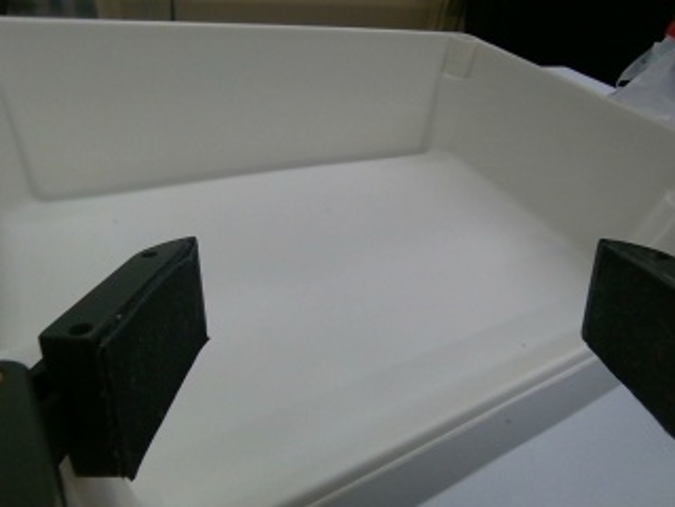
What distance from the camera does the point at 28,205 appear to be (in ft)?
0.731

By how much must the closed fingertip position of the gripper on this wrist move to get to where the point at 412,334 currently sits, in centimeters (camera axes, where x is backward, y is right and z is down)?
(-8.3, 2.0, 2.7)

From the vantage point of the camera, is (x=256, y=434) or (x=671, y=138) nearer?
(x=256, y=434)

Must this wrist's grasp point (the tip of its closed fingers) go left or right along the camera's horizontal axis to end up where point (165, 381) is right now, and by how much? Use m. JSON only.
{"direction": "left", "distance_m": 0.042}

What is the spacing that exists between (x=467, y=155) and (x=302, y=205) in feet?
0.441

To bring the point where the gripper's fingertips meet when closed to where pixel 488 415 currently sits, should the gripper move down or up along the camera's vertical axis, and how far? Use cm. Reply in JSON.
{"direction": "down", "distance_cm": 4.4}

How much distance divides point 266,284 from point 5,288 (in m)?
0.102

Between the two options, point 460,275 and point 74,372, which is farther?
point 460,275

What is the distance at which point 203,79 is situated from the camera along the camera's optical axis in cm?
23.8

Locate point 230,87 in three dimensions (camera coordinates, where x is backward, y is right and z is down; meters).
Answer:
(-0.247, -0.057, -0.089)

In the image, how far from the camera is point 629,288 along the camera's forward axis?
0.277ft

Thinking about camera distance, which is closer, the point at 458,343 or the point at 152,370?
the point at 152,370

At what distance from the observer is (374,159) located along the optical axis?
0.315m

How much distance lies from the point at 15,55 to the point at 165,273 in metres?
0.185

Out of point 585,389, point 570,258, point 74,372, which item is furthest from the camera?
point 570,258

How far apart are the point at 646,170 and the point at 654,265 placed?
177mm

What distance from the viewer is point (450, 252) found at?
245 millimetres

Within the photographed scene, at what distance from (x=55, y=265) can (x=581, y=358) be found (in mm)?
213

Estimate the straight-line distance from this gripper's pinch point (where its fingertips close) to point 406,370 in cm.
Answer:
8.0

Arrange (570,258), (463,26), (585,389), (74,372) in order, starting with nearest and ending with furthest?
(74,372) < (585,389) < (570,258) < (463,26)

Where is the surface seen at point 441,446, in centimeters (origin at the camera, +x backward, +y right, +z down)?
(-14.1, 3.3, 6.0)

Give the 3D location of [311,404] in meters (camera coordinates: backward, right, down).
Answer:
(-0.164, -0.009, 0.054)

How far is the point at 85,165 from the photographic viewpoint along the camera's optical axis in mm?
232

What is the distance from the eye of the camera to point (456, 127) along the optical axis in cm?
32.5

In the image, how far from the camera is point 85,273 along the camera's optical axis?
0.195 meters

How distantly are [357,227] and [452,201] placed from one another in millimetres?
73

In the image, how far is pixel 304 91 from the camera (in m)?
0.269
